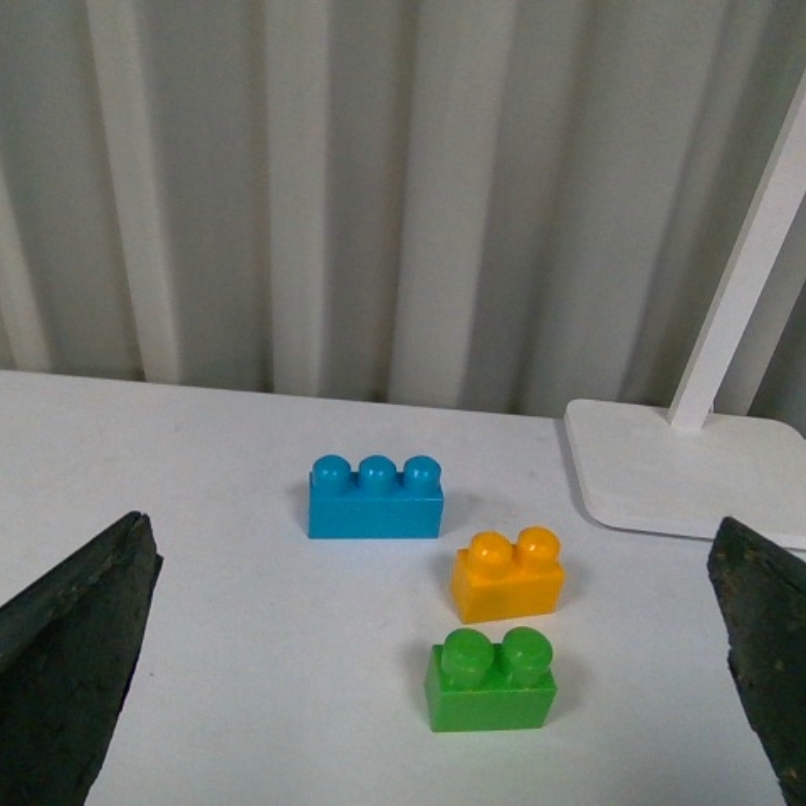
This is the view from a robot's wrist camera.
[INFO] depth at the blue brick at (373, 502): 47.9 cm
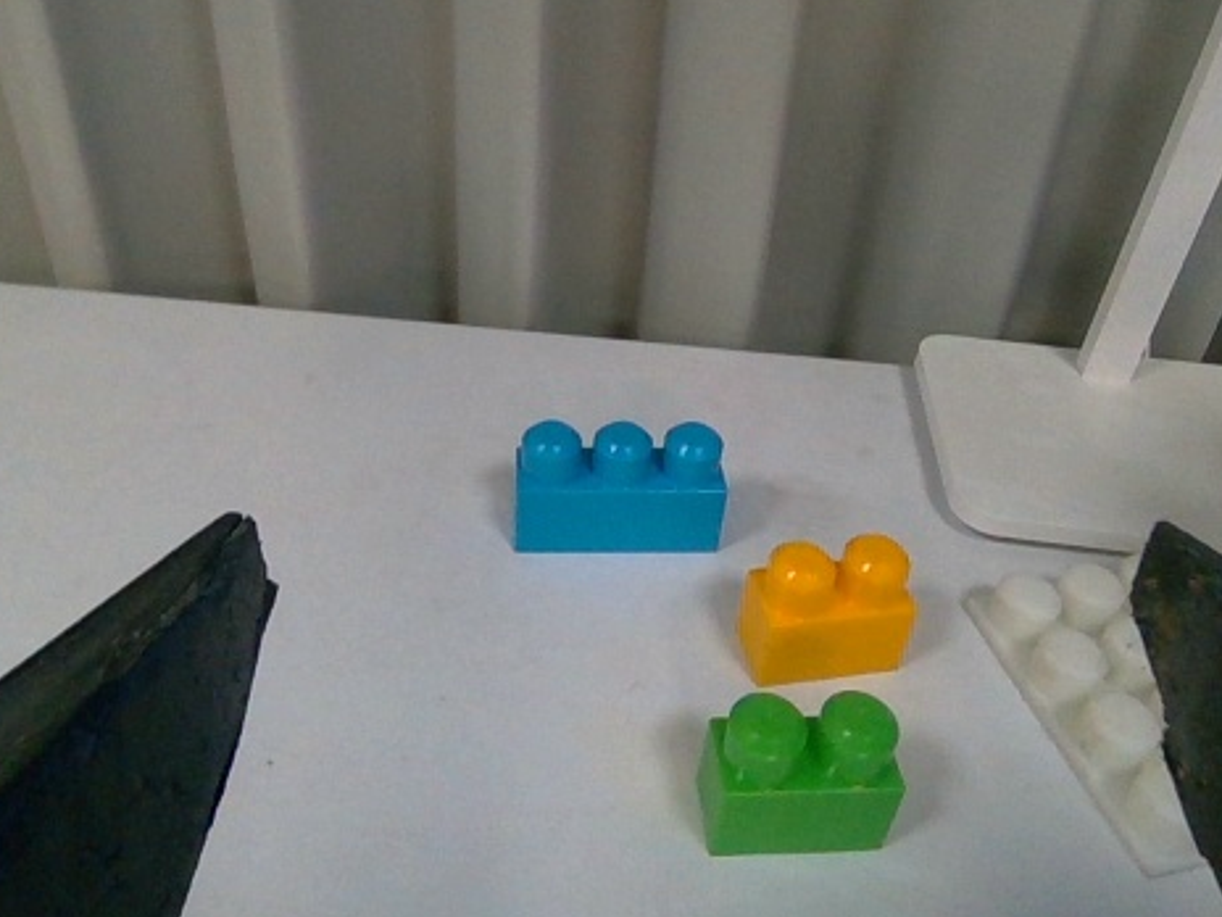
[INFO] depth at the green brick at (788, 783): 35.8 cm
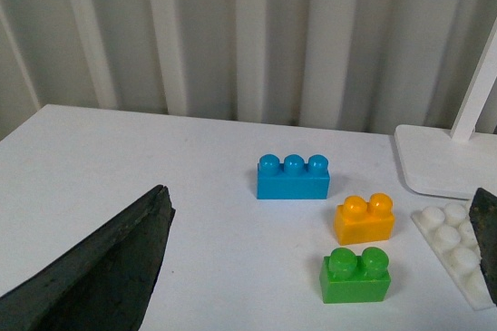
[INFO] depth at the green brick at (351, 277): 35.8 cm
